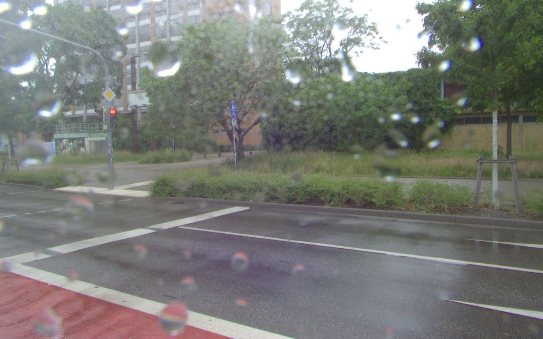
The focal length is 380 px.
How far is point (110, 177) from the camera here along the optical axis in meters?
19.2

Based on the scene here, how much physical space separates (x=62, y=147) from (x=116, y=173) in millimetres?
19228

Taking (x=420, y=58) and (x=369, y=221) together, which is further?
(x=369, y=221)

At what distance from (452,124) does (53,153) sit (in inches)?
1359

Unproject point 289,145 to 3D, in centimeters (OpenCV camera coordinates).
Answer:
(139, -183, 2921)

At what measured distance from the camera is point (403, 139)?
87.9 feet

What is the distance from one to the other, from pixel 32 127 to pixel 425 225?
42.7 metres

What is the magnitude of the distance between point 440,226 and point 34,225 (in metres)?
8.34

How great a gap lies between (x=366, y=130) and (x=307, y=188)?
1318cm

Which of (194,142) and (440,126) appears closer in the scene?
(440,126)

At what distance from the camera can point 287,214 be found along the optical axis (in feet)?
32.4

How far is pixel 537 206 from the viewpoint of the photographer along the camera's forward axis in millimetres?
7743

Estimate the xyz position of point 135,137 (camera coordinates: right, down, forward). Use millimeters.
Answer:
(-14986, -3417, 40577)

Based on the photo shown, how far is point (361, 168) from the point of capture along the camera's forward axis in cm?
1631

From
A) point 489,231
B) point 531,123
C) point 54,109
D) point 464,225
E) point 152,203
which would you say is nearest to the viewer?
point 489,231

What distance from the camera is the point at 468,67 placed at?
8264 millimetres

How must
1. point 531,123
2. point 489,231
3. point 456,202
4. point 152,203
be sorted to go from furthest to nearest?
point 531,123, point 152,203, point 456,202, point 489,231

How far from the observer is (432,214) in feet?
27.9

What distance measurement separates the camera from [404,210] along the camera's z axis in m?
8.98

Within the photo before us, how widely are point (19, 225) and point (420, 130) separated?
80.9 ft

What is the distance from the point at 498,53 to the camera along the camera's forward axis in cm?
807

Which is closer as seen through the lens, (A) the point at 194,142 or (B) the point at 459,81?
(B) the point at 459,81

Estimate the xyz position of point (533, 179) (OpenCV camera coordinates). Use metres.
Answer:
(8.83, 0.30, 13.28)
